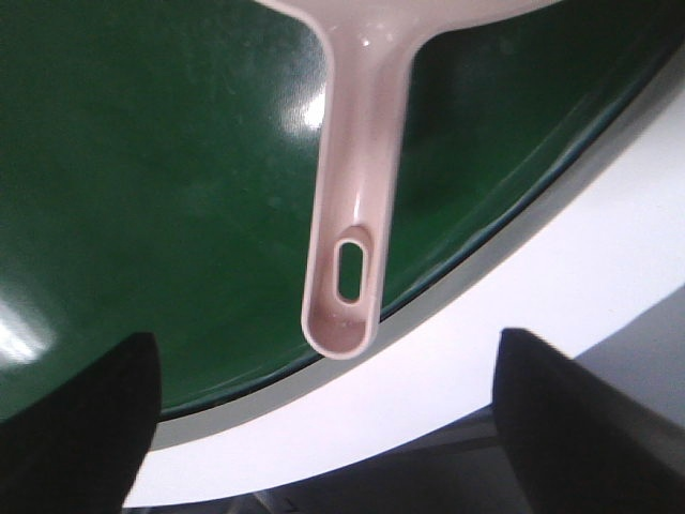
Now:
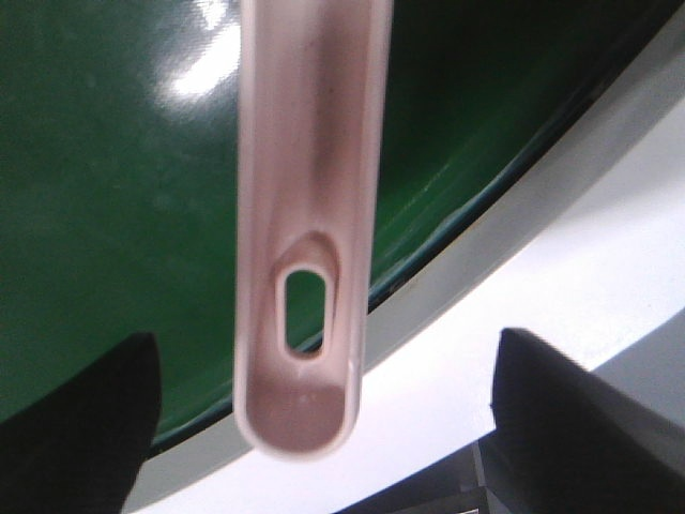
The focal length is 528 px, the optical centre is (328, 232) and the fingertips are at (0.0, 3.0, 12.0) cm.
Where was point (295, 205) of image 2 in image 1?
[349, 206]
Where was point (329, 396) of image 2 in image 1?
[359, 325]
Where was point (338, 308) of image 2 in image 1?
[370, 271]
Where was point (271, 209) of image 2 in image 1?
[334, 206]
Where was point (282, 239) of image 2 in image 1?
[340, 225]
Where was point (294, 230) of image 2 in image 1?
[348, 221]
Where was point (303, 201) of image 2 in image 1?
[354, 203]
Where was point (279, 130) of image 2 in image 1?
[344, 159]
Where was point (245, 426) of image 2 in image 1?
[306, 331]
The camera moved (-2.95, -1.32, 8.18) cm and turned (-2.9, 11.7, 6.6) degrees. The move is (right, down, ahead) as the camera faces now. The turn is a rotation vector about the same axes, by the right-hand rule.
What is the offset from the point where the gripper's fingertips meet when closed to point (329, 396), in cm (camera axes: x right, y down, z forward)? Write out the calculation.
Match in image 1: (359, 325)
Lens distortion: small
With the camera's turn undone = (359, 325) rotated by (2.9, -11.7, -6.6) degrees = (260, 300)
Parallax in y = 300 - 396 = -96 px
Pixels from centre = 300 - 232 = 68 px
Depth = (focal length × move down - pixels from centre × move ahead) / parallax = (528 × (-1.32) - 68 × 8.18) / (-96) = (-696.96 - 556.24) / (-96) = -1253.2 / (-96) = 13.1 cm
Right of the camera = (x - centre x) × depth / focal length = (329 - 328) × 13.1 / 528 = 0.0 cm
Down from the camera = (y - centre y) × depth / focal length = (396 - 232) × 13.1 / 528 = 4.1 cm
Offset = (right, down, depth) - fingertips = (0.0, 4.1, 13.1) - (0.0, 3.0, 12.0) = (0.0, 1.1, 1.1) cm
Between the fingers? maybe
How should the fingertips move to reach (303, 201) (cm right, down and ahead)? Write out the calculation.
Match in image 1: (354, 203)
Lens distortion: small
With the camera's turn undone = (354, 203) rotated by (2.9, -11.7, -6.6) degrees = (240, 179)
Parallax in x = 240 - 303 = -63 px
Pixels from centre = 240 - 328 = -88 px
Depth = (focal length × move right - pixels from centre × move ahead) / parallax = (528 × (-2.95) - (-88) × 8.18) / (-63) = (-1557.6 - (-719.84)) / (-63) = -837.76 / (-63) = 13.3 cm
Right of the camera = (x - centre x) × depth / focal length = (303 - 328) × 13.3 / 528 = -0.6 cm
Down from the camera = (y - centre y) × depth / focal length = (201 - 232) × 13.3 / 528 = -0.8 cm
Offset = (right, down, depth) - fingertips = (-0.6, -0.8, 13.3) - (0.0, 3.0, 12.0) = (-0.6, -3.8, 1.3) cm
Between the fingers? no
